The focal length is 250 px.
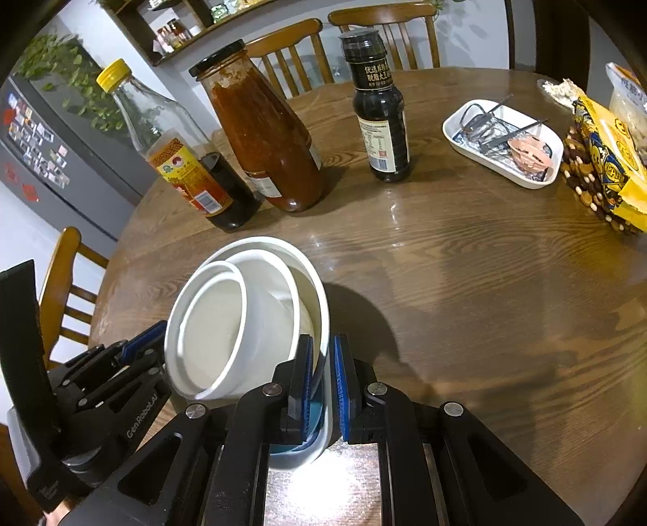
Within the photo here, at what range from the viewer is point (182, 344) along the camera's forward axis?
6.06 inches

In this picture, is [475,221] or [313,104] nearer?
[475,221]

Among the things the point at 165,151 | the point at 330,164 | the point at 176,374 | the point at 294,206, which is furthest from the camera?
the point at 330,164

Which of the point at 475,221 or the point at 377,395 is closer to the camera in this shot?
the point at 377,395

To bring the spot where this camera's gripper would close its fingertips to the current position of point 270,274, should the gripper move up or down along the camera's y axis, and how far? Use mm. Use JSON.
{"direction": "up", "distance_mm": 38}

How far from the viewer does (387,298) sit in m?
0.20

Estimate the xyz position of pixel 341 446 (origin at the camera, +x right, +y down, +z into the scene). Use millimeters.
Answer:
(16, 127, 156)

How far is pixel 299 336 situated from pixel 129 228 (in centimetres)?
57.2

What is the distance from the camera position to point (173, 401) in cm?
21.8

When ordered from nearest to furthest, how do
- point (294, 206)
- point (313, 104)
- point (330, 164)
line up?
point (294, 206) < point (330, 164) < point (313, 104)

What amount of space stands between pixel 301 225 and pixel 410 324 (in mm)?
149

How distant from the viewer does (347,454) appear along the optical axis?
0.15m

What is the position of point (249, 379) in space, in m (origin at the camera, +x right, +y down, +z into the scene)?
(-0.036, 0.051, 0.113)

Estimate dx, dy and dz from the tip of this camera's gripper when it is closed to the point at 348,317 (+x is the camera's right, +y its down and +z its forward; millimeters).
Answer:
(21, -4, 70)

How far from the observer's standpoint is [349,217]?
242 mm

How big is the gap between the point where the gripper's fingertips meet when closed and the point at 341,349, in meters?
0.03

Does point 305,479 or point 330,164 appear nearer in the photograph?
point 305,479

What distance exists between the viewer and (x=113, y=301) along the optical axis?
1.149ft

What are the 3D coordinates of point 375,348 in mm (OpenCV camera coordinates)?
(41, 54, 182)

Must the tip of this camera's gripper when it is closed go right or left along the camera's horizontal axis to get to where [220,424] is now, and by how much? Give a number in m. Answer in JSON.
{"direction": "left", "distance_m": 0.034}

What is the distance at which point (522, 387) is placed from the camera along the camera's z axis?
12.7 centimetres

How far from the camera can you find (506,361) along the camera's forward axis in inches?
5.54

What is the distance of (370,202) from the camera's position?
9.52 inches

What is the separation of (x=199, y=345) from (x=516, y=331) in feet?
0.79

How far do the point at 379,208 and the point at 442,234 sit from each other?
0.07m

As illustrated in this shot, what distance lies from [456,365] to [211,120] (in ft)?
5.14

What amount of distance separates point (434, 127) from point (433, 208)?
149mm
